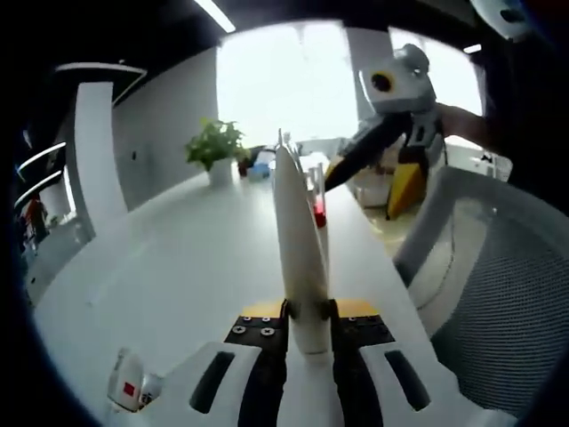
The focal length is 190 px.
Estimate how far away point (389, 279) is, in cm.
23.1
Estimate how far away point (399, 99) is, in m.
0.150
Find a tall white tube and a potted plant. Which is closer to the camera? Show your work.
Tall white tube: pixel (297, 240), depth ≈ 8.6 cm
Potted plant: pixel (213, 151), depth ≈ 82.1 cm
Compare the depths: 8.6 < 82.1
Closer: tall white tube
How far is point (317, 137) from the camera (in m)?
2.108
